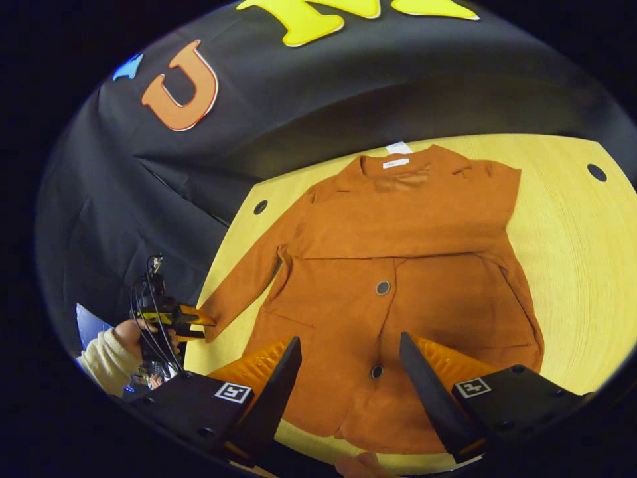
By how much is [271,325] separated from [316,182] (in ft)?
1.277

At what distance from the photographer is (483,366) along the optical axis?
6.8 cm

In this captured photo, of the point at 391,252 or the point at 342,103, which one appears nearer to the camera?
the point at 391,252

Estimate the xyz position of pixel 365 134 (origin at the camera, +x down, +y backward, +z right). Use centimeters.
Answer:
(-27.1, -42.4, 9.8)

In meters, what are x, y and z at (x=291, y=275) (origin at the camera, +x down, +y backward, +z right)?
(0.073, -0.377, -0.049)

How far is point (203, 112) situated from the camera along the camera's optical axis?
1.233 ft

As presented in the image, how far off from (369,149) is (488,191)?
330 millimetres

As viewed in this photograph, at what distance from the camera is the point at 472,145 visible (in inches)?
12.52

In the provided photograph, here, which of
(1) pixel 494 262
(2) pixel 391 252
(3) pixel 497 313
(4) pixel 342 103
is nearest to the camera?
(3) pixel 497 313

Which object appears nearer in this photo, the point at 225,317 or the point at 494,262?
the point at 494,262

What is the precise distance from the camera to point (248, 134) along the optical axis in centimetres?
45.0

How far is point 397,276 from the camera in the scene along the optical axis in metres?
0.262

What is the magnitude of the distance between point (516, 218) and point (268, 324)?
1.446ft

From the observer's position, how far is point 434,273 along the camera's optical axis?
23.7 cm

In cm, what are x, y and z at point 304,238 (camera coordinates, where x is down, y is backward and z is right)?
(-0.1, -40.3, -2.6)

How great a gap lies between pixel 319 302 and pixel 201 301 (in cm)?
44.2

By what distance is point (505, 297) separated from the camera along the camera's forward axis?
164 mm

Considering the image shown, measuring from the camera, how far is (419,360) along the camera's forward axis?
96 mm

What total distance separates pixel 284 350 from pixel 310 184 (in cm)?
47.8

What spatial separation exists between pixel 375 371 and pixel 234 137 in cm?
61.2

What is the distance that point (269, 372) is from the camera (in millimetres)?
92

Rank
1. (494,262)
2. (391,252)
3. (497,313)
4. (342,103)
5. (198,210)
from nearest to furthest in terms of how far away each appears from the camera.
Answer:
(497,313) < (494,262) < (391,252) < (342,103) < (198,210)

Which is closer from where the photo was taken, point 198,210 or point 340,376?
point 340,376
